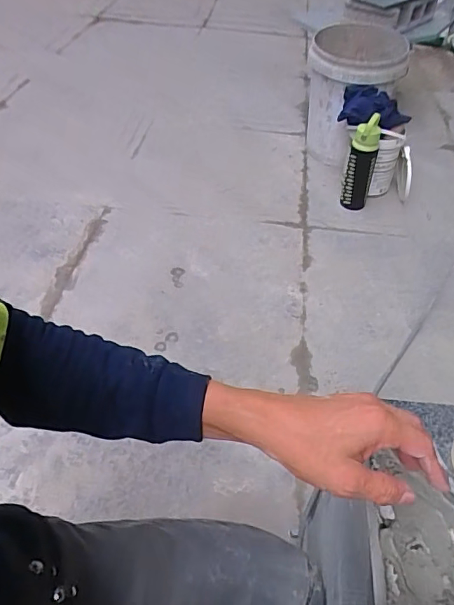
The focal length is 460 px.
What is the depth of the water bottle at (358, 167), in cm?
140.9
